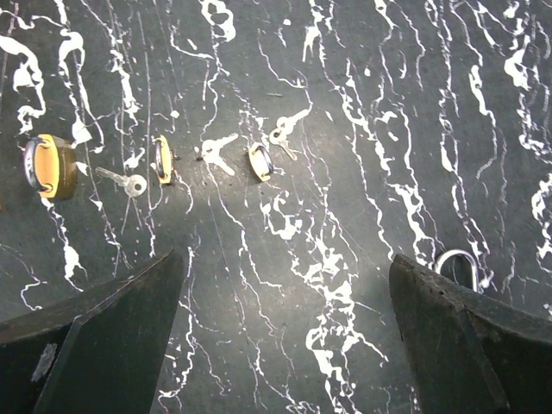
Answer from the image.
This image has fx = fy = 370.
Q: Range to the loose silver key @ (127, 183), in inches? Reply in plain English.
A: The depth of the loose silver key @ (127, 183) is 13.0 inches.
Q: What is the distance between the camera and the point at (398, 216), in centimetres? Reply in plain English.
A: The point at (398, 216) is at a depth of 37.4 centimetres.
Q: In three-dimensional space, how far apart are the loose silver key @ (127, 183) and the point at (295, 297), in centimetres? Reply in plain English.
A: The loose silver key @ (127, 183) and the point at (295, 297) are 18.5 centimetres apart.
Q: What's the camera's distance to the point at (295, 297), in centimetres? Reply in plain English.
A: Measured from the camera, the point at (295, 297) is 35.8 centimetres away.
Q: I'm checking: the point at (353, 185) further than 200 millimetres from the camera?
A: yes
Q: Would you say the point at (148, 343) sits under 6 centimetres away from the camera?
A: no
